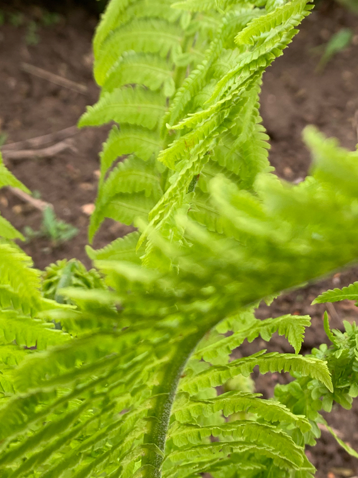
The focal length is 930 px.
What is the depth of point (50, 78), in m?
1.044
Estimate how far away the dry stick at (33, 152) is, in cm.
93.3
